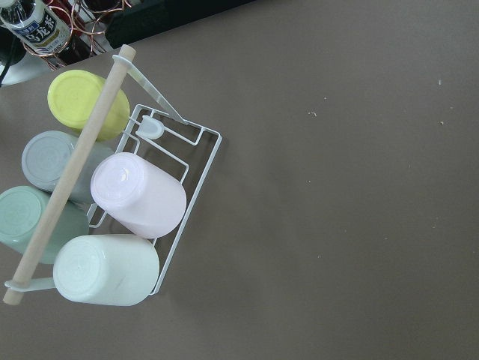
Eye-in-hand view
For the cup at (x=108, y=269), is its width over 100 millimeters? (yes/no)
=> No
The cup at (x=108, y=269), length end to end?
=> It measures roughly 101 millimeters.
